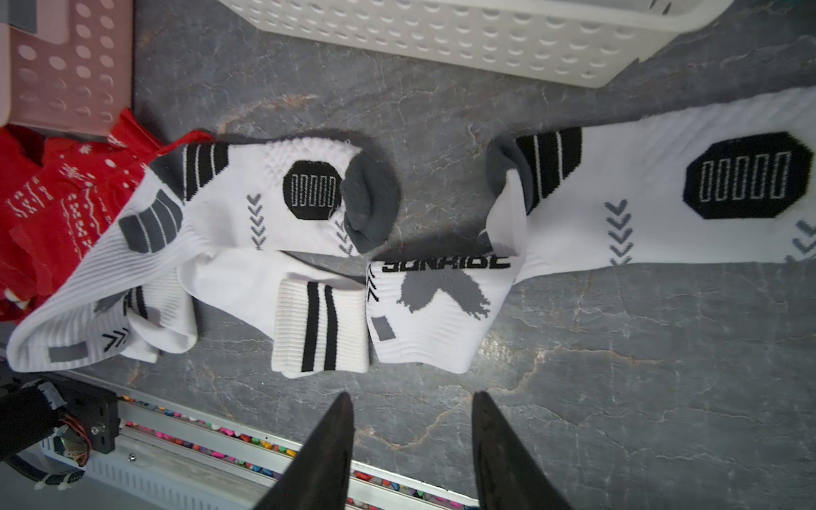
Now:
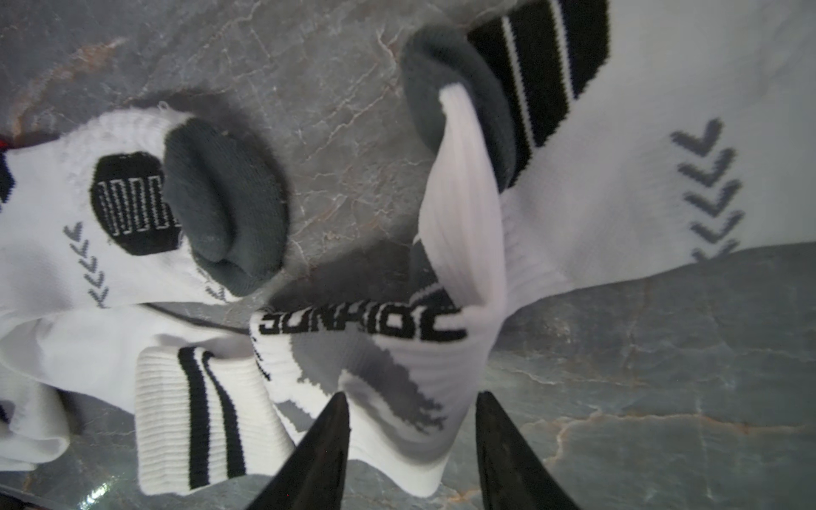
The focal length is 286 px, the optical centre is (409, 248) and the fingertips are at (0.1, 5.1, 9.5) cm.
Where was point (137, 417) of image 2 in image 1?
[276, 320]
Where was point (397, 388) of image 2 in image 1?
[469, 294]
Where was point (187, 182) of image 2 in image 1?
[358, 184]
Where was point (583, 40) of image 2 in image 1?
[569, 154]
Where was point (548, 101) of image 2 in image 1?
[550, 178]
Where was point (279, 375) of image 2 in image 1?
[385, 298]
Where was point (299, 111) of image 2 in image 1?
[416, 156]
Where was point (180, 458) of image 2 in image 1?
[298, 350]
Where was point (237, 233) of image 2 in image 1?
[372, 216]
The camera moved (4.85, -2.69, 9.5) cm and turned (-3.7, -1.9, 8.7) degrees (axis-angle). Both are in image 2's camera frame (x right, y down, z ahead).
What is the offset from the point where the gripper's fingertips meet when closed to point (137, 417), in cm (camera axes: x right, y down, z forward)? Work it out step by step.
Match in image 1: (276, 320)
Lens distortion: small
Corrected for the turn = (276, 320) rotated by (3.7, 1.9, -8.7) degrees = (300, 318)
Disparity in x = 300 − 137 = 163 px
Pixels from centre = 300 − 409 = -109 px
Depth = (focal length × move right − pixels from centre × move ahead) ÷ disparity = (286 × 4.85 − (-109) × 9.5) ÷ 163 = (1387.1 − (-1035.5)) ÷ 163 = 2422.6 ÷ 163 = 14.9 cm
Right of the camera ≈ -14.2 cm
Down from the camera ≈ 8.2 cm
From the fingertips = (right, down, depth) − fingertips = (-14.2, 8.2, 14.9) − (0.1, 5.1, 9.5) = (-14.3, 3.1, 5.4) cm
If I closed now, would that point be between the fingertips? no
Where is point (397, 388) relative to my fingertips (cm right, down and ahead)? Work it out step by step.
Match in image 1: (469, 294)
Lens distortion: small
Corrected for the turn = (469, 294) rotated by (3.7, 1.9, -8.7) degrees = (483, 265)
Disparity in y = 265 − 388 = -123 px
Pixels from centre = 265 − 248 = 17 px
Depth = (focal length × move down − pixels from centre × move ahead) ÷ disparity = (286 × (-2.69) − 17 × 9.5) ÷ (-123) = (-769.34 − 161.5) ÷ (-123) = -930.84 ÷ (-123) = 7.6 cm
Right of the camera ≈ -0.3 cm
Down from the camera ≈ 3.5 cm
From the fingertips = (right, down, depth) − fingertips = (-0.3, 3.5, 7.6) − (0.1, 5.1, 9.5) = (-0.4, -1.6, -1.9) cm
If I closed now, would that point be between the fingertips? no
